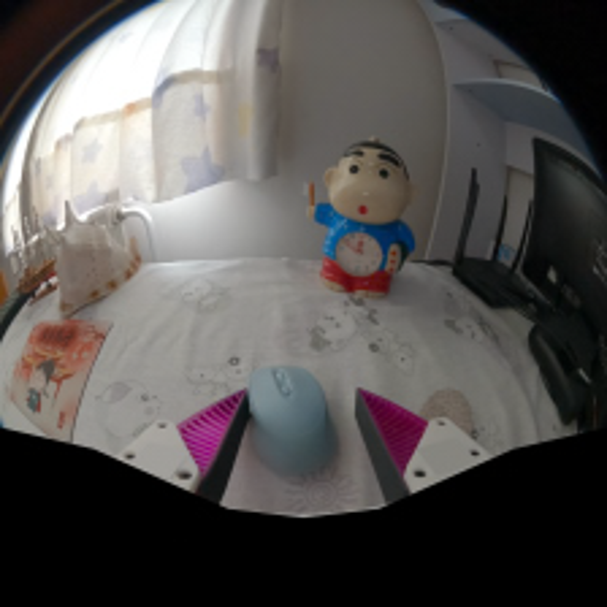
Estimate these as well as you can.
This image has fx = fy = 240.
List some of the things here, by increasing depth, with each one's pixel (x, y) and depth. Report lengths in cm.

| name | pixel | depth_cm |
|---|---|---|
| cartoon boy figurine clock | [367, 242] | 29.0 |
| black wireless router | [499, 285] | 34.5 |

